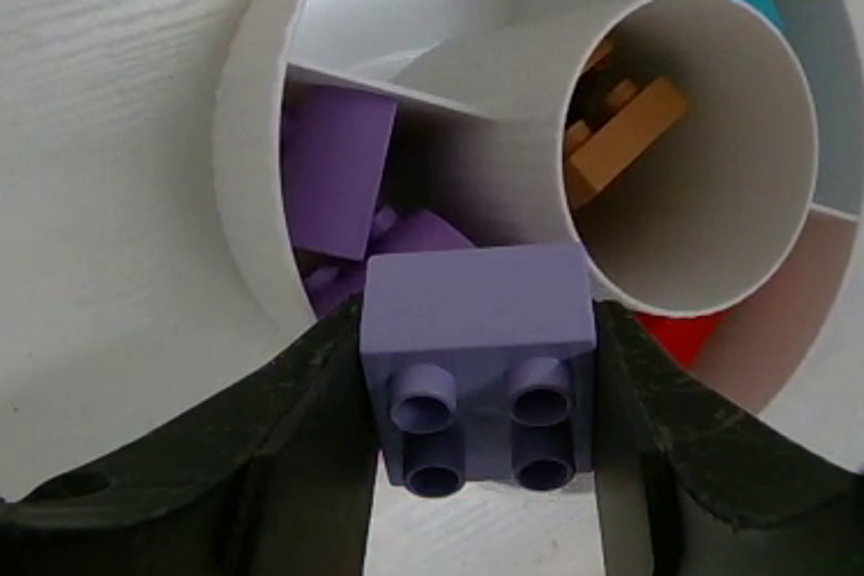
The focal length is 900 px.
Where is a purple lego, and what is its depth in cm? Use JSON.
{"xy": [478, 337], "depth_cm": 12.2}
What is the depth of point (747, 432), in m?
0.088
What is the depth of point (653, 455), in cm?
8.1
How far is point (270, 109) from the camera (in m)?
0.151
